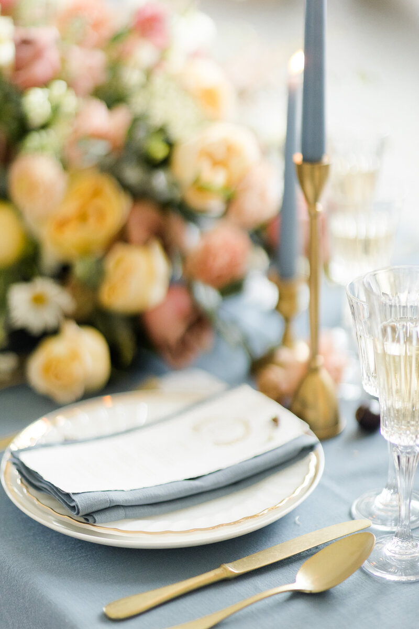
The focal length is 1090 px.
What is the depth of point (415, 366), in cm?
78.8
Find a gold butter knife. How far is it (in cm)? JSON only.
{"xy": [229, 570], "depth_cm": 79.9}
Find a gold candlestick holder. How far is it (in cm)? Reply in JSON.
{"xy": [316, 375], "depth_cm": 100.3}
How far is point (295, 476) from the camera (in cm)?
89.0
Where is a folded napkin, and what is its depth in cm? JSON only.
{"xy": [169, 458], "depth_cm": 91.2}
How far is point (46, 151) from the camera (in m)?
1.12
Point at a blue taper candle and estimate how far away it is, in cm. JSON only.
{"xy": [290, 175], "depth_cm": 105.9}
